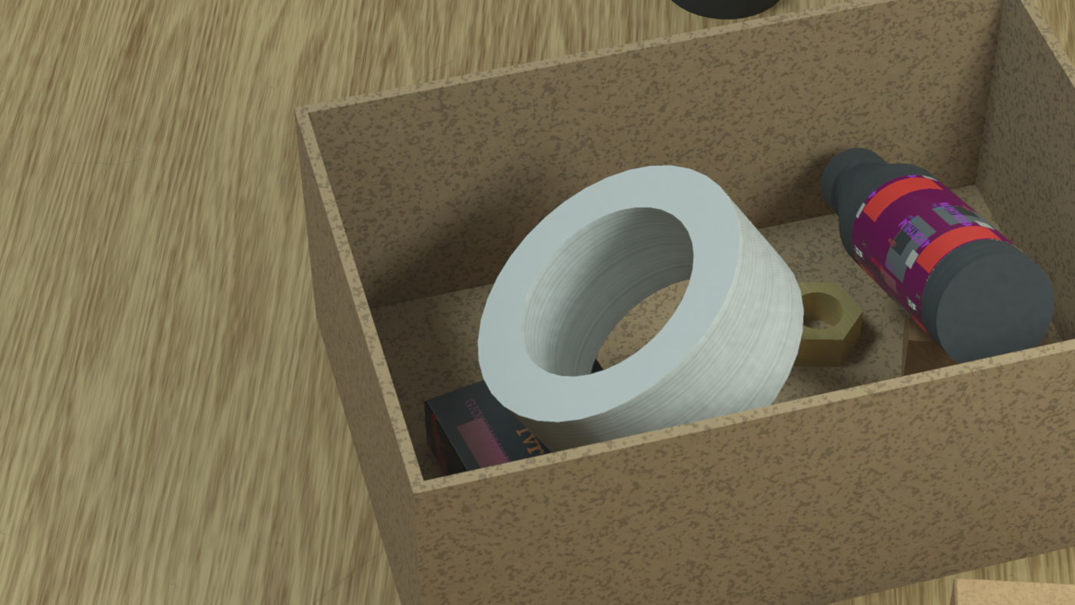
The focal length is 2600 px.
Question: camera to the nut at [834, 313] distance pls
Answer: 108.0 cm.

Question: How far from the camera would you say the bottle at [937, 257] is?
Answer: 96.6 cm.

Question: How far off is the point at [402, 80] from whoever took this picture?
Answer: 119.8 cm.

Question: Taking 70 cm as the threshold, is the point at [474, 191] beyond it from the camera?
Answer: Yes.

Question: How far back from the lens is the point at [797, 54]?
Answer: 105.6 cm.

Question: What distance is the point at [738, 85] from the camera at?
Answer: 105.9 cm.

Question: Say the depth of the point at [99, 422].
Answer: 105.8 cm.

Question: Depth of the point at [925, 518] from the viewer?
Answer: 96.9 cm.

